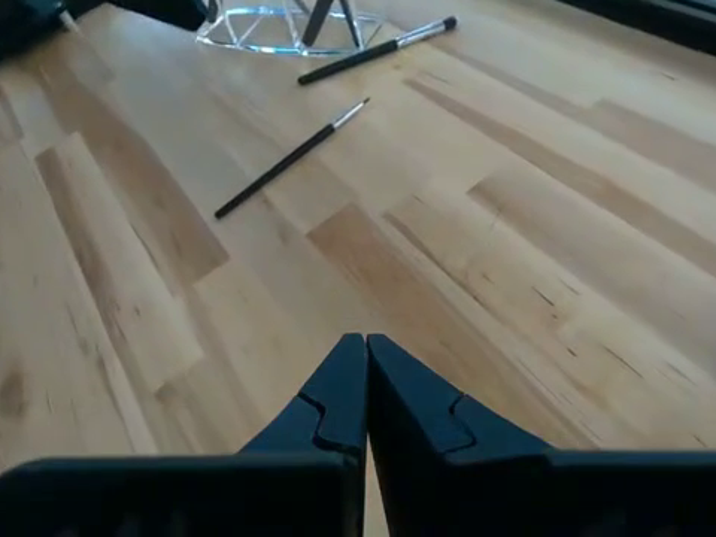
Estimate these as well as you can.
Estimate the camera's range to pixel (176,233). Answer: 32.0 centimeters
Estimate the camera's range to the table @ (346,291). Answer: 27.1 centimeters
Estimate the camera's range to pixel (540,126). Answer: 31.5 centimeters
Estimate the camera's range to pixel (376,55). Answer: 38.5 centimeters
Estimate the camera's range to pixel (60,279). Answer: 31.5 centimeters
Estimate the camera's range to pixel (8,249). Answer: 34.1 centimeters
